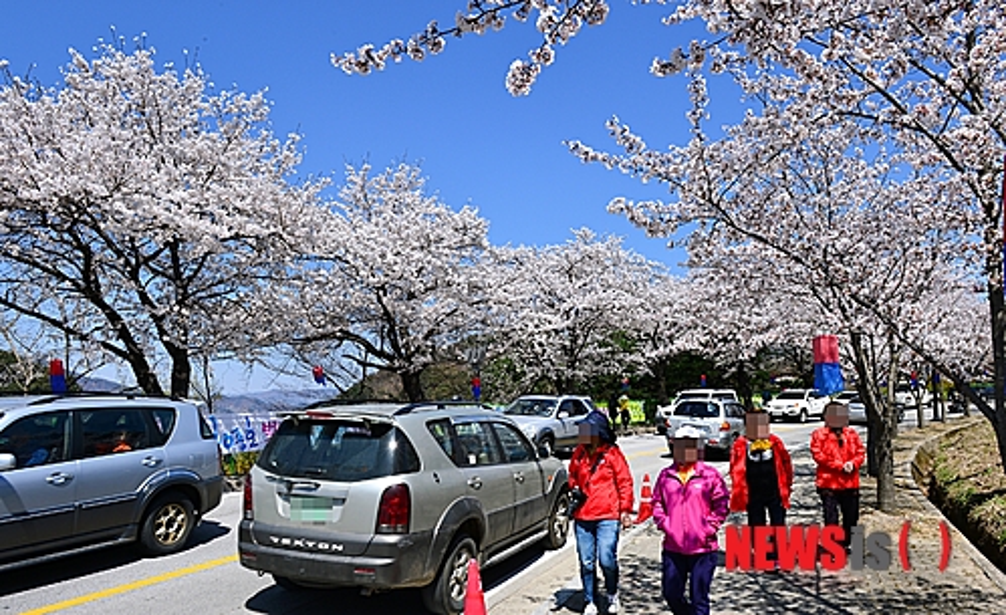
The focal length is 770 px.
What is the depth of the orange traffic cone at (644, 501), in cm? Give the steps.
Edges: (648, 473), (640, 523)
Actual size ≈ 38.3 cm
Size in the image = sqrt((648 - 640)^2 + (523 - 473)^2) = 51 px
Depth = focal length * actual size / size in the image = 770 * 38.3 / 51 = 578.3 cm
